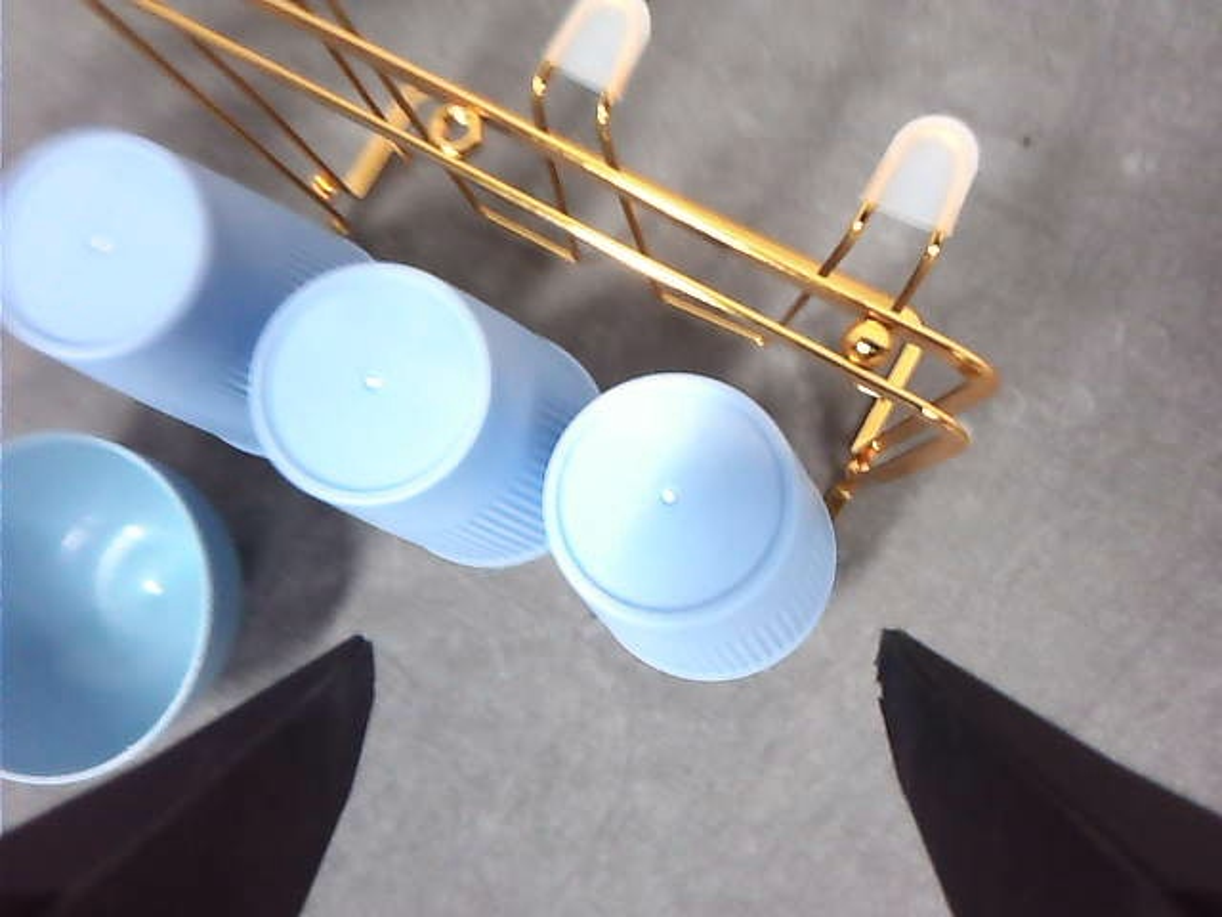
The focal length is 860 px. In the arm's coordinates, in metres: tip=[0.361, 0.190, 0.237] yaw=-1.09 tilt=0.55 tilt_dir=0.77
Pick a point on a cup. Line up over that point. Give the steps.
Cup: pixel (149, 268)
Going straight down, the gripper lands at: (678, 638)
Offset right in the picture ~ -0.123 m
Offset up in the picture ~ 0.084 m
Picture right, in the arm's axes = (cos(yaw), sin(yaw)) = (cos(-1.09), sin(-1.09)) = (0.462, -0.887)
Picture up, in the arm's axes = (-sin(yaw), cos(yaw)) = (0.887, 0.462)
Move = offset right * picture right + offset up * picture up = -0.123 * (0.462, -0.887) + 0.084 * (0.887, 0.462) = (0.018, 0.148) m
New position = tip + move = (0.361, 0.190) + (0.018, 0.148) = (0.379, 0.338) m
Distance to move = sqrt(0.018**2 + 0.148**2) = 0.149 m
Lined up to begin with (within 0.02 m)? 0.149 >= 0.02, so no
